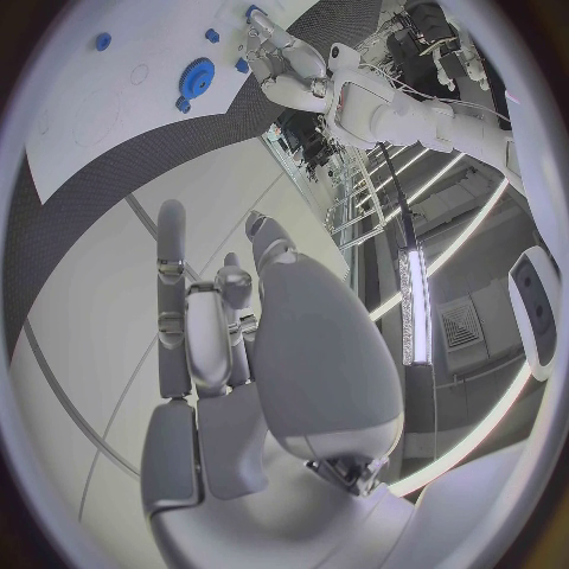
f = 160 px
Find the depth of the point at (282, 173).
1: 921 mm
2: 1326 mm
2: 1326 mm
Quick one: depth of the point at (204, 266)?
1: 1154 mm
2: 2228 mm
1: 1154 mm
Range to the point at (152, 235)?
1: 545 mm
2: 945 mm
3: 314 mm
2: 945 mm
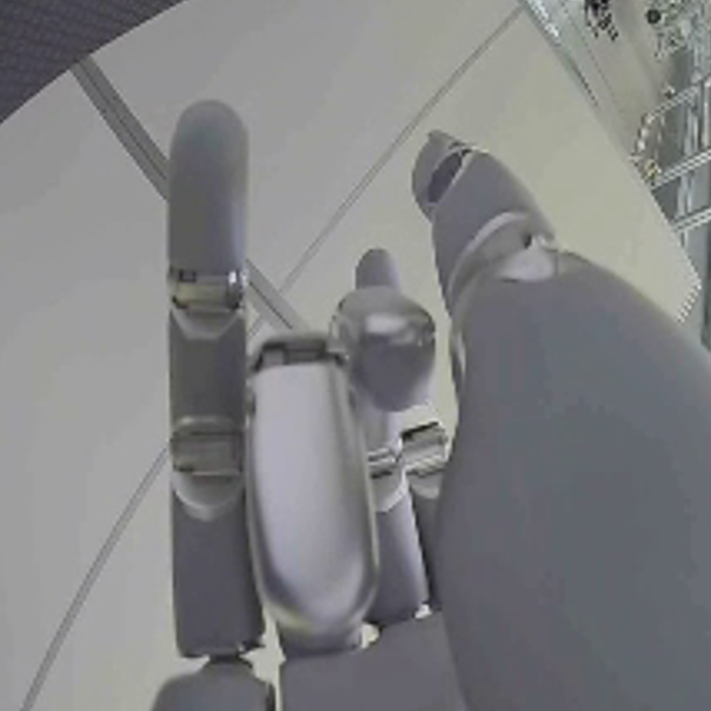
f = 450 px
Find the depth of the point at (270, 34).
1: 758 mm
2: 3126 mm
3: 1949 mm
4: 1215 mm
4: 1215 mm
Quick one: depth of the point at (546, 161)?
1: 215 mm
2: 386 mm
3: 693 mm
4: 1246 mm
4: 1246 mm
Range to the point at (420, 28)?
1: 715 mm
2: 2092 mm
3: 1223 mm
3: 1223 mm
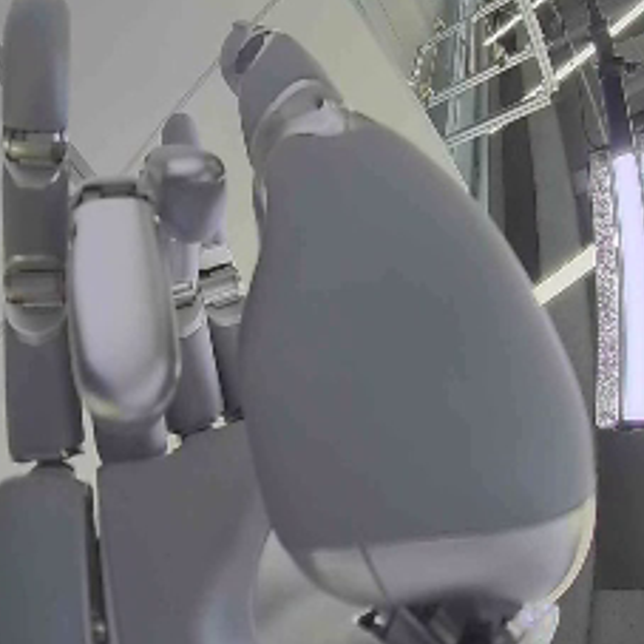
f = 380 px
Find the depth of the point at (222, 134).
1: 563 mm
2: 131 mm
3: 271 mm
4: 1169 mm
4: 1169 mm
Quick one: depth of the point at (628, 251)?
1: 970 mm
2: 510 mm
3: 1845 mm
2: 510 mm
Range to the point at (605, 268)?
1: 213 mm
2: 337 mm
3: 534 mm
3: 534 mm
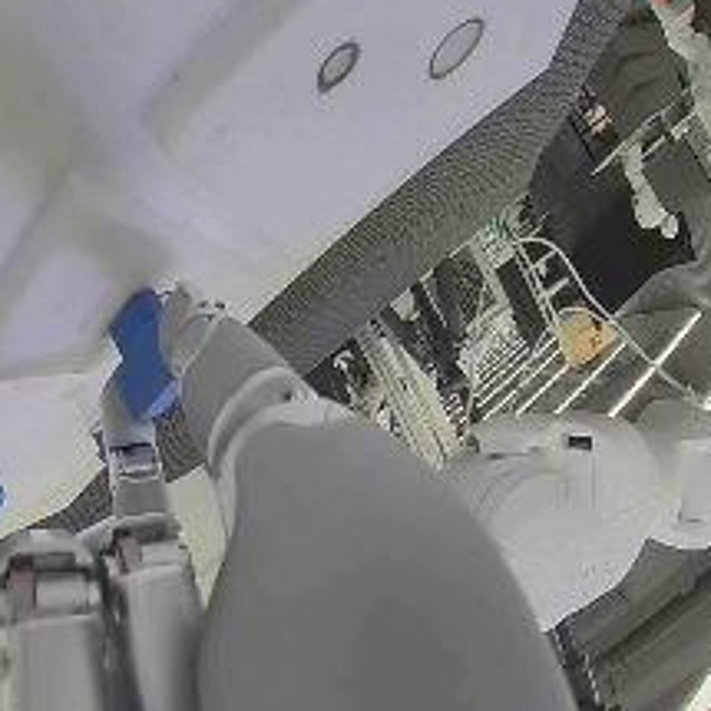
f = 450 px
Find the depth of the point at (229, 262).
1: 670 mm
2: 1368 mm
3: 328 mm
4: 161 mm
4: 161 mm
Quick one: depth of the point at (352, 77)?
1: 217 mm
2: 62 mm
3: 33 mm
4: 116 mm
4: 116 mm
Range to the point at (226, 209)?
1: 313 mm
2: 488 mm
3: 129 mm
4: 201 mm
3: 129 mm
